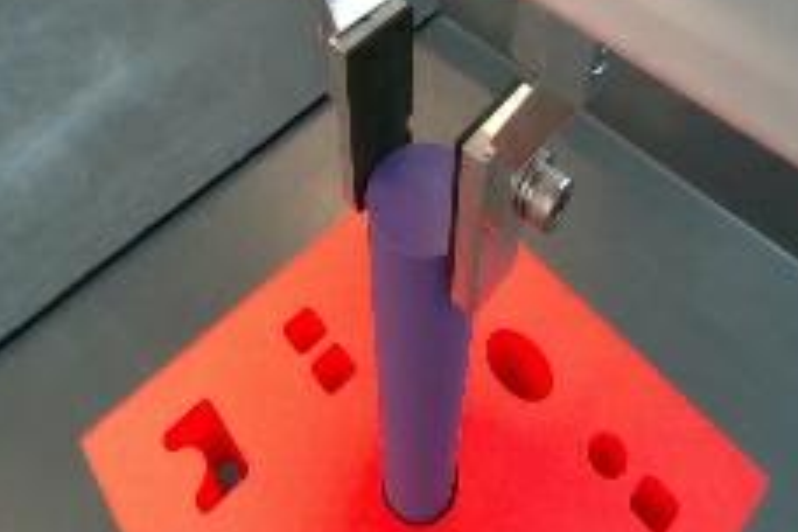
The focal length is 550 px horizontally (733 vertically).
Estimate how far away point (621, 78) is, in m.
0.407
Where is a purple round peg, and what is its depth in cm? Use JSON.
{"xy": [421, 337], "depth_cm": 15.7}
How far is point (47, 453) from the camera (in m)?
0.314
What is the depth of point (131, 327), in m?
0.353
